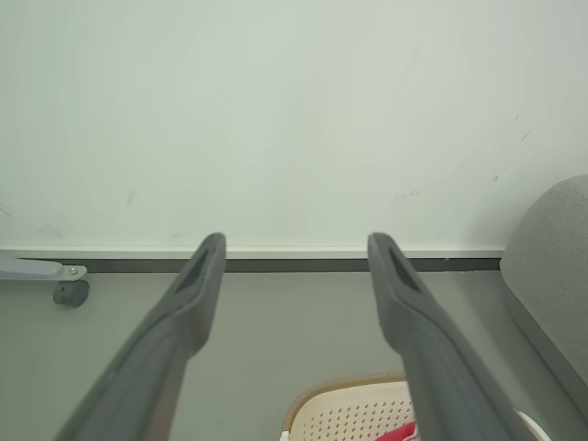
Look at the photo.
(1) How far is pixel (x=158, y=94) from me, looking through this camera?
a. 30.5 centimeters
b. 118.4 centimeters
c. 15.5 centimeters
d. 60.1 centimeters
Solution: d
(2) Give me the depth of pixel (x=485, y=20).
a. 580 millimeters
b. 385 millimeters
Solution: a
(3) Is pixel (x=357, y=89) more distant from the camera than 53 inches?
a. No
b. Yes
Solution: a
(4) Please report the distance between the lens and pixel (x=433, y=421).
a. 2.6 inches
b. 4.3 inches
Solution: a
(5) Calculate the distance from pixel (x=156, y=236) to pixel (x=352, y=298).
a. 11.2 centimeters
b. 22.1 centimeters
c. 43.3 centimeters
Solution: c
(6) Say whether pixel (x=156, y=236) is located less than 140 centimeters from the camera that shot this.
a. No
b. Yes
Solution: b
